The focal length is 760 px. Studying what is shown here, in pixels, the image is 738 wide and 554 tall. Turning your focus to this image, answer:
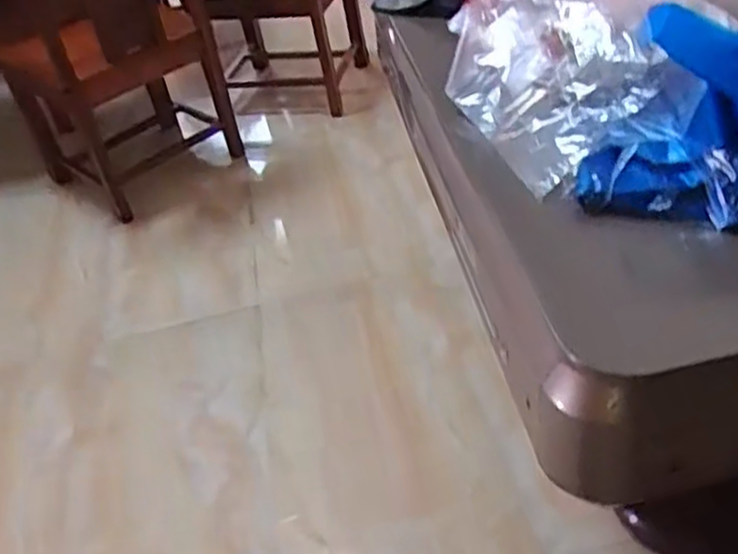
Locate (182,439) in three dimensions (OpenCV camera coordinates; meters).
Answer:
(-0.362, 0.317, 1.541)

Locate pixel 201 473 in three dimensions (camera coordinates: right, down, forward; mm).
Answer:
(-310, 365, 1467)

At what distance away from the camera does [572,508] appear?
1.28 metres

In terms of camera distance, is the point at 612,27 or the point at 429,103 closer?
the point at 612,27

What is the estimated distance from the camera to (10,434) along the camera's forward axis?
1614mm

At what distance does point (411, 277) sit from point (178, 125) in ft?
3.51

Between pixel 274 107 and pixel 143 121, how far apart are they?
434mm

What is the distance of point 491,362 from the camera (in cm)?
154.1

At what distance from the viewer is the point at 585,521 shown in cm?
126.7

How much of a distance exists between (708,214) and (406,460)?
89.4 centimetres

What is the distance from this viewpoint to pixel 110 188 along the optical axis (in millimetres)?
2272

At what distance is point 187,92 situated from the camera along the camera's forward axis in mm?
2568

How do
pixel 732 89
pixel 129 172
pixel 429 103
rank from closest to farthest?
pixel 732 89 < pixel 429 103 < pixel 129 172

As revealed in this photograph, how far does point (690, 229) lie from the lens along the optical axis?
642 mm

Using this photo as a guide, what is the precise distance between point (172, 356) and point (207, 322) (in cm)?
13.0

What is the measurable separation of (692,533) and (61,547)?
1.08m

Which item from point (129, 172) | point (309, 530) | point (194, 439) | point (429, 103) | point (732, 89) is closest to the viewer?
point (732, 89)

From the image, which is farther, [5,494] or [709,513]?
[5,494]

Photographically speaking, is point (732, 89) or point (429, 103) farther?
point (429, 103)

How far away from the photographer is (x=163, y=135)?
8.054 feet

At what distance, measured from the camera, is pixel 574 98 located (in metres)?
0.69

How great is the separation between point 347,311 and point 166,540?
23.97 inches

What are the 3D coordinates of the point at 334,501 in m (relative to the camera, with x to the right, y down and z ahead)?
(-0.059, 0.399, 1.380)
